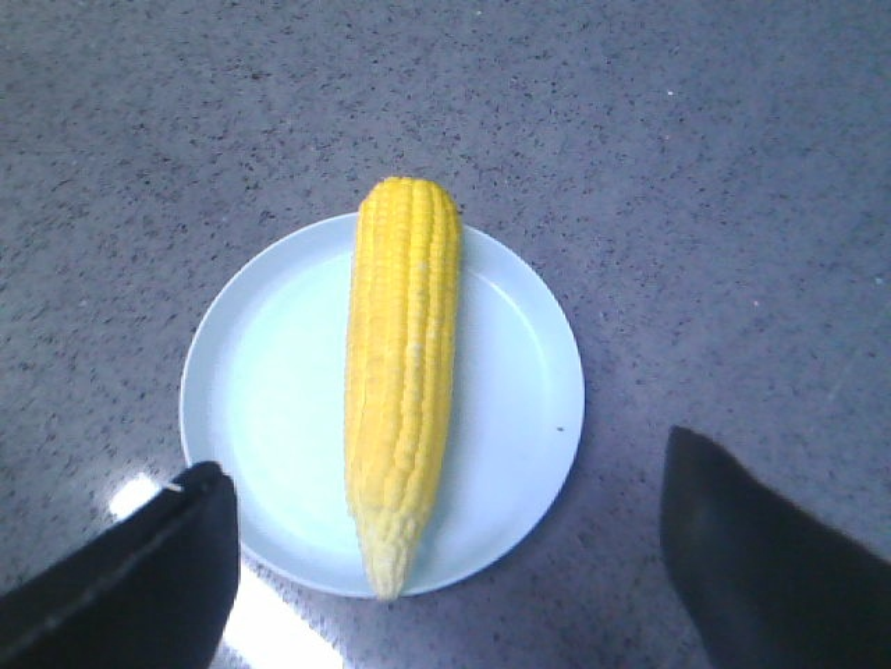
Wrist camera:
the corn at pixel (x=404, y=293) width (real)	4.4 cm
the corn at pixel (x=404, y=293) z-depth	29.1 cm
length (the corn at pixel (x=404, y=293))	17.7 cm
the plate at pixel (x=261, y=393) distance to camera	33.0 cm
